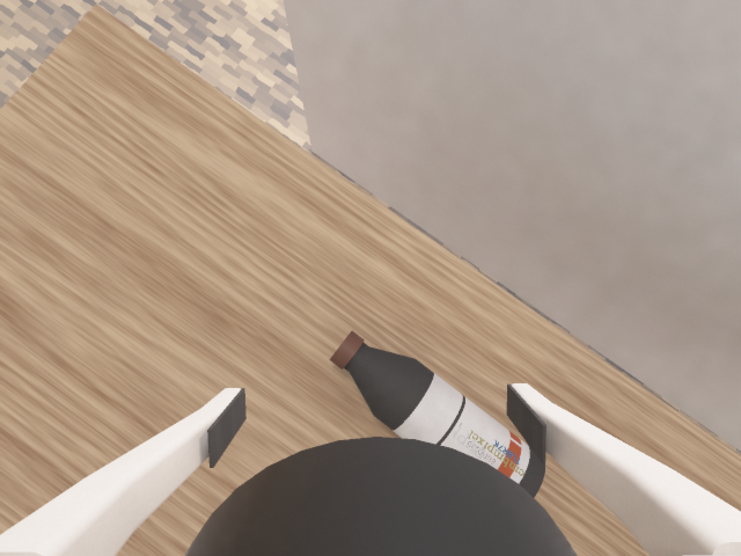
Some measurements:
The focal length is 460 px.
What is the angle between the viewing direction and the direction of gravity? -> 8 degrees
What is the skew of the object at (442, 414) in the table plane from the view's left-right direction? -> 37 degrees
